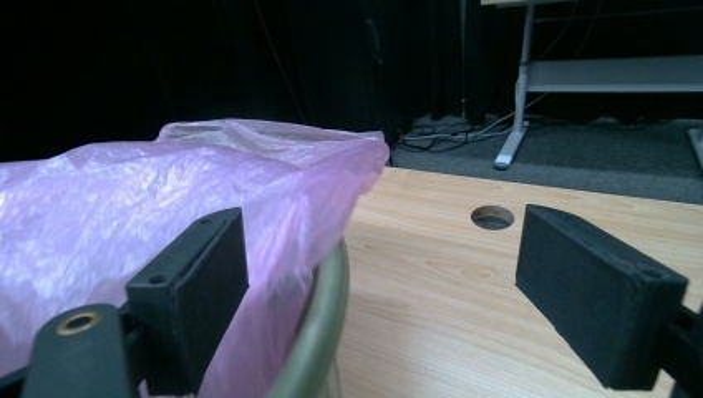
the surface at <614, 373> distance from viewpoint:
0.067 m.
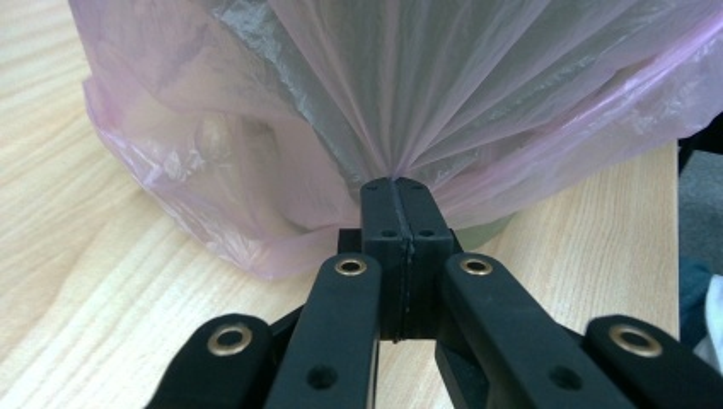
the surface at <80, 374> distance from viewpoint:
0.140 m.
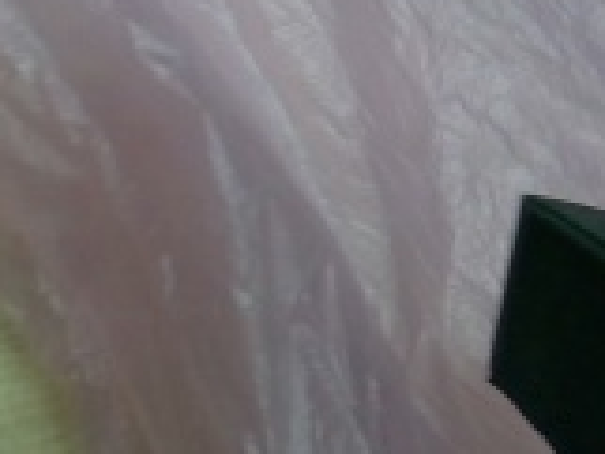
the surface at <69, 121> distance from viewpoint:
0.118 m.
